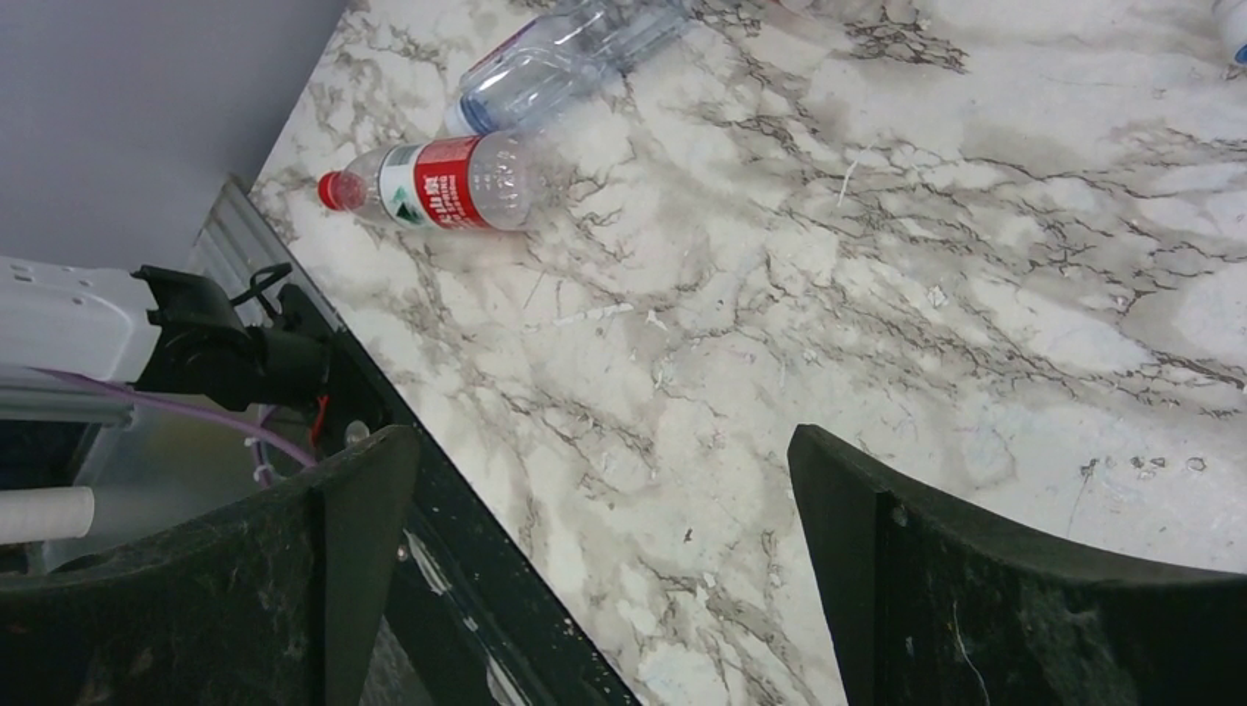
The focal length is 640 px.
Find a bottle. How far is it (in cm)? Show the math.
Pixel: (465, 183)
Edge pixels: (436, 140), (436, 227)
Apparent span = 227 - 140 = 87 px
Actual span ≈ 5.8 cm
Distance = focal length * actual span / apparent span = 640 * 5.8 / 87 = 42.7 cm
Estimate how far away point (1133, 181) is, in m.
0.278
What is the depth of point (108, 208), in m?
0.628
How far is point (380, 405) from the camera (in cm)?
50.6
